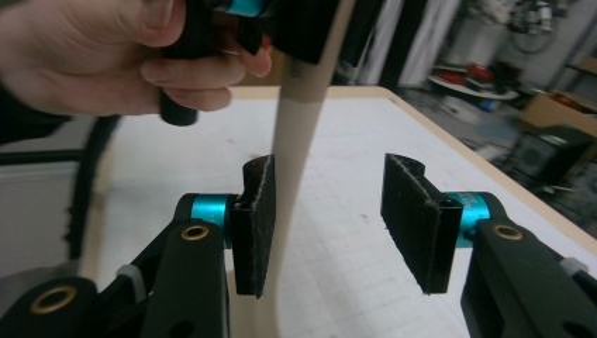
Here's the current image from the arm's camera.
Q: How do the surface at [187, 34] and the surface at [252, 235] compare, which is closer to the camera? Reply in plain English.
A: Of the surface at [187, 34] and the surface at [252, 235], the one in front from the camera's view is the surface at [252, 235].
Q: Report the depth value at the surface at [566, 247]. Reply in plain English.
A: The surface at [566, 247] lies at roughly 14.1 inches from the camera.
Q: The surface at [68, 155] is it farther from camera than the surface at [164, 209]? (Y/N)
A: Y.
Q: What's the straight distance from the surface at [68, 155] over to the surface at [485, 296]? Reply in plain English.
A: The segment joining the surface at [68, 155] and the surface at [485, 296] has a length of 64.7 inches.
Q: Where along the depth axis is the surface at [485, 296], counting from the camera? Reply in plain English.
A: The surface at [485, 296] is at a depth of 2.6 inches.
